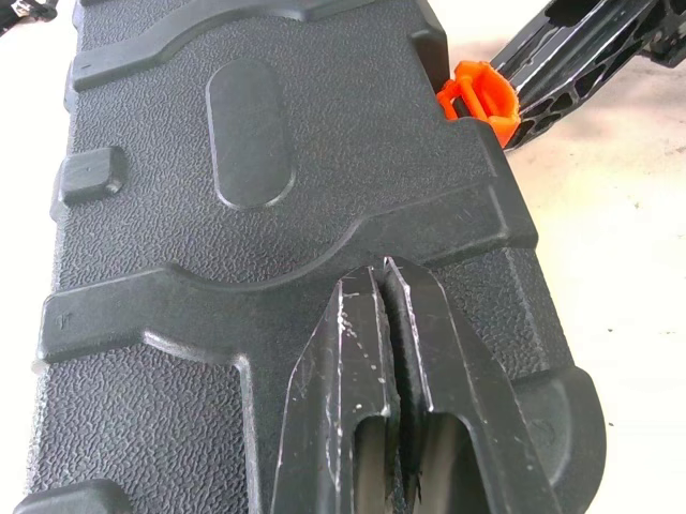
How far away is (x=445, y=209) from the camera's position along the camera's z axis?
0.353 ft

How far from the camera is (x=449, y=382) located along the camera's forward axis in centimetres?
6.5

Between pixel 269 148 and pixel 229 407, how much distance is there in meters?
0.076

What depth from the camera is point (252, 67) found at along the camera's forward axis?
0.146 meters

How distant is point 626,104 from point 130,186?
0.186 metres

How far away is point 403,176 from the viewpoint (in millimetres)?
116

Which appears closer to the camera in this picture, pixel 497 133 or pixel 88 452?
pixel 88 452

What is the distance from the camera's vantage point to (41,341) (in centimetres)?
10.5

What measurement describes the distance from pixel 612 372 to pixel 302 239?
0.100 meters

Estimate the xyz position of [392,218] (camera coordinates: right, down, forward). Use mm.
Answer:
(13, -10, 112)

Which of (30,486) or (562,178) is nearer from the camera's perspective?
(30,486)

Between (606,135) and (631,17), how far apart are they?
0.040 meters

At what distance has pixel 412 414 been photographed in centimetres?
6.6

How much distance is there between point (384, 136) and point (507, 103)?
0.147 ft

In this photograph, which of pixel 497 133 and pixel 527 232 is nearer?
pixel 527 232

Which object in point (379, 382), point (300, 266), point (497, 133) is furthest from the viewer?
point (497, 133)

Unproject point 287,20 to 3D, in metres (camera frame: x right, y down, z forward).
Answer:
(-0.021, -0.087, 0.154)

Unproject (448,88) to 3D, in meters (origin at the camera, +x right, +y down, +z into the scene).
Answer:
(0.035, -0.057, 0.141)

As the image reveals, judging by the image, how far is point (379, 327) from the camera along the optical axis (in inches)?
3.39

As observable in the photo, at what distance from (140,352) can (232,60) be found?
4.14 inches

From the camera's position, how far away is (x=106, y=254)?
0.396 feet

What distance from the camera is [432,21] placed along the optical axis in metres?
0.145

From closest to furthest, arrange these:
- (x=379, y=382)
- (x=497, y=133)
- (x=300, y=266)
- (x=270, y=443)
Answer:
(x=379, y=382) → (x=270, y=443) → (x=300, y=266) → (x=497, y=133)
